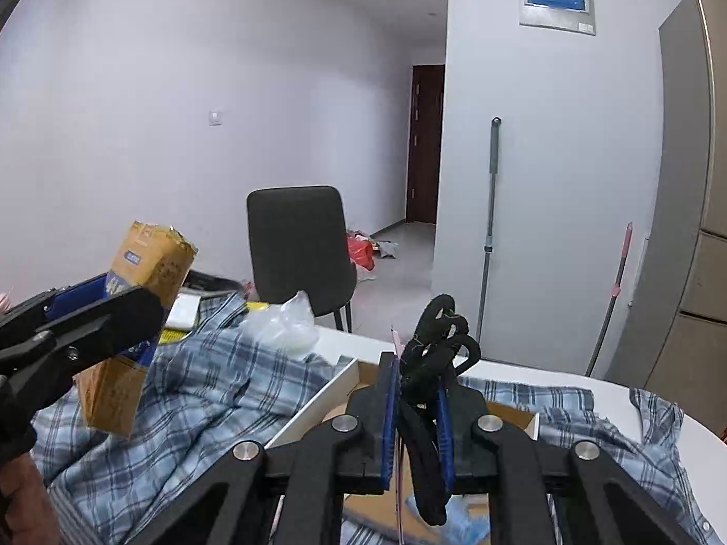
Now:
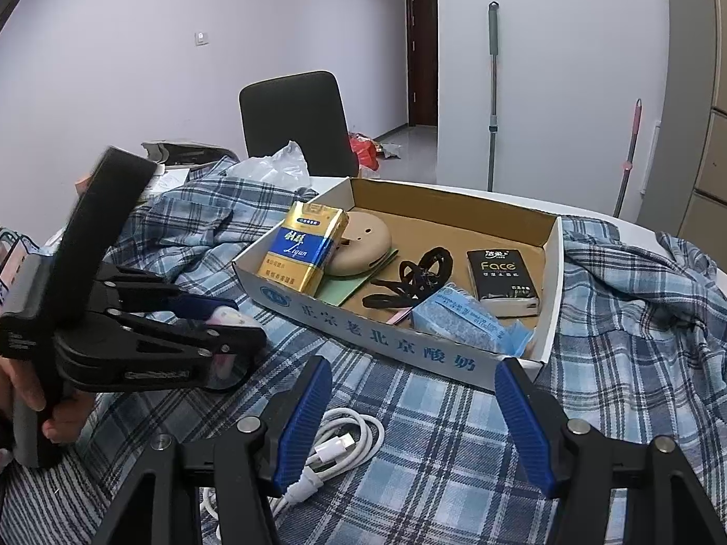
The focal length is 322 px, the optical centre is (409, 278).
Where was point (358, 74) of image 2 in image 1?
[359, 167]
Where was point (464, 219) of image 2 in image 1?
hidden
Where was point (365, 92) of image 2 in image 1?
[366, 187]
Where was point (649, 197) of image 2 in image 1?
[635, 310]
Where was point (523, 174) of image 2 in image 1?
[514, 293]
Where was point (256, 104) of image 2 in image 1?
[263, 216]
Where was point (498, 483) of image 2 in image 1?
out of view
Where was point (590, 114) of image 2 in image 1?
[582, 233]
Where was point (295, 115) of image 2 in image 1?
[300, 228]
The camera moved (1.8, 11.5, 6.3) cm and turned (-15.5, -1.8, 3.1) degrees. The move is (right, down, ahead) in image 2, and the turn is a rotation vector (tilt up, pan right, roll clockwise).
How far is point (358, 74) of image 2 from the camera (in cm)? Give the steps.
In image 1: (359, 167)
Lens distortion: too large to triangulate
Depth ≈ 262.5 cm
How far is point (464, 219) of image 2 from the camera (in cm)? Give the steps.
In image 1: hidden, so can't triangulate
Depth ≈ 33.2 cm
